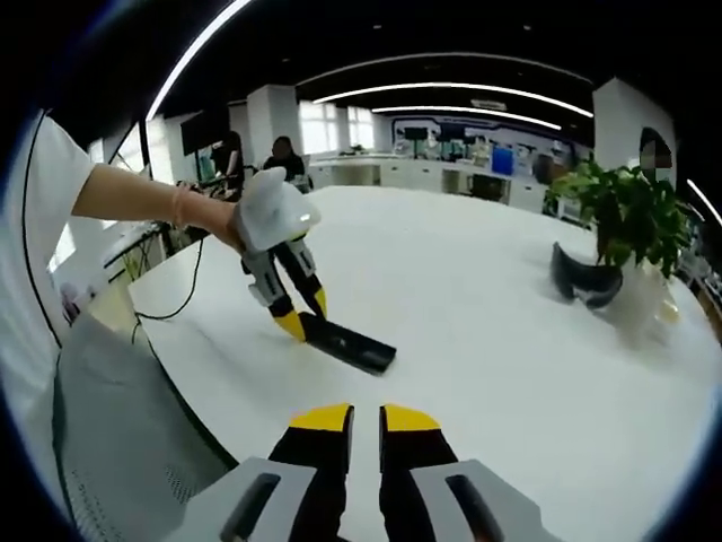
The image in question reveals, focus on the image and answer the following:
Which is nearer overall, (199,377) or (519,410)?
(519,410)

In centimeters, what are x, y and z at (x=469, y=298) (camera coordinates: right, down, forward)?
(17.4, 1.6, 36.1)

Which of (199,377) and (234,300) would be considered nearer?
(199,377)

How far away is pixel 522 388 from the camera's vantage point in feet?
0.698

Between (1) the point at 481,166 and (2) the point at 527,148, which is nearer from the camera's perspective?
(1) the point at 481,166

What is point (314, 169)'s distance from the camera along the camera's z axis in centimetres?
294.2

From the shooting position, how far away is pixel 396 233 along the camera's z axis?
60.5cm

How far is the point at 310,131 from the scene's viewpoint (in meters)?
3.812

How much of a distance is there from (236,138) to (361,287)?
230.4 cm

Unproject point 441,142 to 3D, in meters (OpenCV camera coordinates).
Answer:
(1.625, -3.006, 4.052)

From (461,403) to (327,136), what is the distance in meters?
5.177

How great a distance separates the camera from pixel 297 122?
120.52 inches

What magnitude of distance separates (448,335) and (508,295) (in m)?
0.161

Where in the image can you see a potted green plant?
(626, 220)

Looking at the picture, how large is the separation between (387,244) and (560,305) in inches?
15.66

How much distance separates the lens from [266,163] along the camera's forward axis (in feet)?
6.576

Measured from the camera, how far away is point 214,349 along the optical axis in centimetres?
29.2

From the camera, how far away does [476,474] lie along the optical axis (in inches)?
1.87
